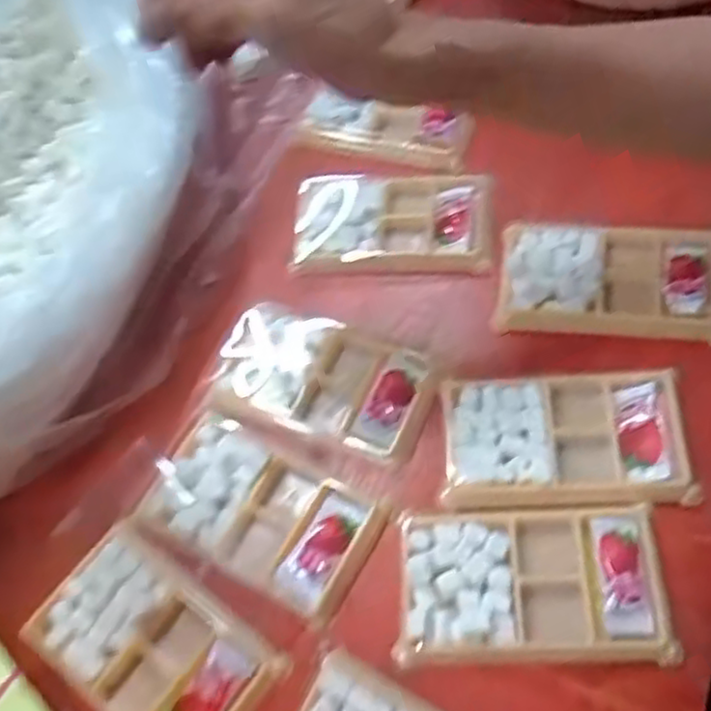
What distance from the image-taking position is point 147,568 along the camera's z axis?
0.395 m

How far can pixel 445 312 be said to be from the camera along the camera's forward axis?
18.12 inches

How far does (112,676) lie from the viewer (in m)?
0.373

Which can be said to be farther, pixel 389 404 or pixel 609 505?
pixel 389 404

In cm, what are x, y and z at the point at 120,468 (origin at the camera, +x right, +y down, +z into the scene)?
(-14.7, 7.1, 45.7)

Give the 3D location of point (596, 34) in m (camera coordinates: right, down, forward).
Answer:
(0.115, -0.153, 0.341)

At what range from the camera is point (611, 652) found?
0.332 metres

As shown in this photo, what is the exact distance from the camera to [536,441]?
0.390 meters

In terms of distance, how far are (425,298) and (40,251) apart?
26.2cm

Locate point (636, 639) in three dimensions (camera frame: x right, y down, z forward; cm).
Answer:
(13.5, 13.7, 33.3)

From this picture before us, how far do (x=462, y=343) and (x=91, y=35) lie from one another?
1.079 ft

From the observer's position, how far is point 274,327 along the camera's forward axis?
1.517 ft

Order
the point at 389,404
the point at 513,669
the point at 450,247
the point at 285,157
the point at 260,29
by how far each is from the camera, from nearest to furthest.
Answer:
1. the point at 260,29
2. the point at 513,669
3. the point at 389,404
4. the point at 450,247
5. the point at 285,157

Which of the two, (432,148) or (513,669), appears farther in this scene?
(432,148)

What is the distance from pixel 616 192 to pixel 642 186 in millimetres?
19

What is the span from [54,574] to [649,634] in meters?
0.347

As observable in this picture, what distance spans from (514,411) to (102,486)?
0.258 meters

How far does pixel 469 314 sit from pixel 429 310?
0.088ft

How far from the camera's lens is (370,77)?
32.2 centimetres

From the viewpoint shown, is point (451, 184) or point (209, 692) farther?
point (451, 184)

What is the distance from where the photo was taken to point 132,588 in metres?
0.393

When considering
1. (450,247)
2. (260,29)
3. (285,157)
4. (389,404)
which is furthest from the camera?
(285,157)

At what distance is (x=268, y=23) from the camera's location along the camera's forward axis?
0.306 meters
